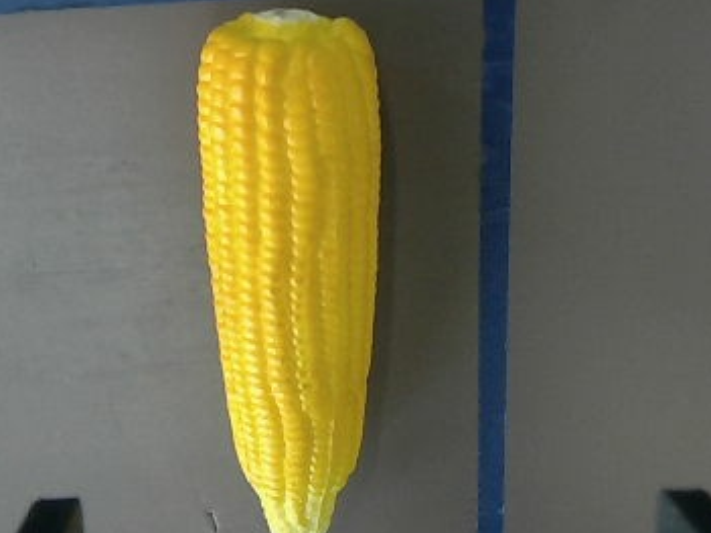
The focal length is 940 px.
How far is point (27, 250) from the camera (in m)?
0.30
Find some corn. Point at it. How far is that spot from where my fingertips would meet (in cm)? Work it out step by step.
Where the fingertips would meet: at (361, 516), depth ≈ 16.0 cm
Corn: at (290, 140), depth ≈ 24.6 cm
Forward = object depth - fingertip depth = 24.6 - 16.0 = 8.6 cm
Right of the fingertips ≈ -1.2 cm
Down from the fingertips ≈ -6.7 cm
Total distance = sqrt(forward^2 + right^2 + down^2) = sqrt(8.6^2 + (-1.2)^2 + (-6.7)^2) = 11.0 cm
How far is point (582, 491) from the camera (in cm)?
34.7
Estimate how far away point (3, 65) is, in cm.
28.0
